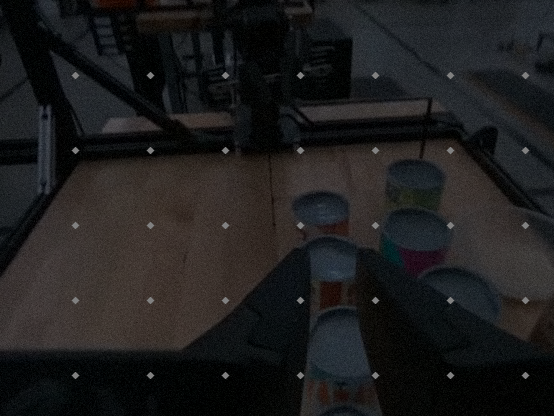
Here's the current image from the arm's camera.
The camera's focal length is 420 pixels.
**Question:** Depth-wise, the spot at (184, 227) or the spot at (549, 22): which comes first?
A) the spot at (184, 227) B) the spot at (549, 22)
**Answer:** A

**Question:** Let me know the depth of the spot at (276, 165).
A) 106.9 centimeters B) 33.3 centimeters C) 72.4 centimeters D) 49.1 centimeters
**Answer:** C

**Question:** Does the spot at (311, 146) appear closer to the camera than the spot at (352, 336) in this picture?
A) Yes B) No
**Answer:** B

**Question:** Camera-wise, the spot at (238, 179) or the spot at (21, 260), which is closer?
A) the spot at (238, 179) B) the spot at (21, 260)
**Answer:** B

